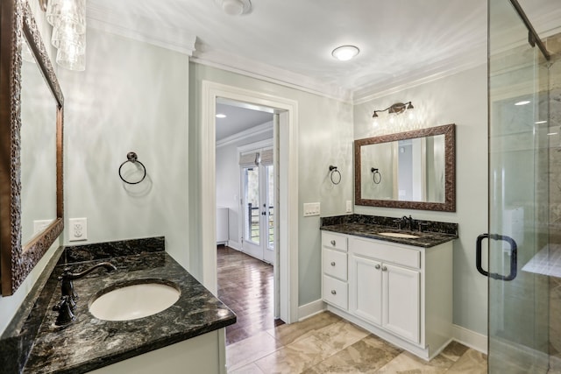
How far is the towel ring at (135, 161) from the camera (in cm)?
167.1
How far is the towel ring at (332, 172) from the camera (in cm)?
290.8
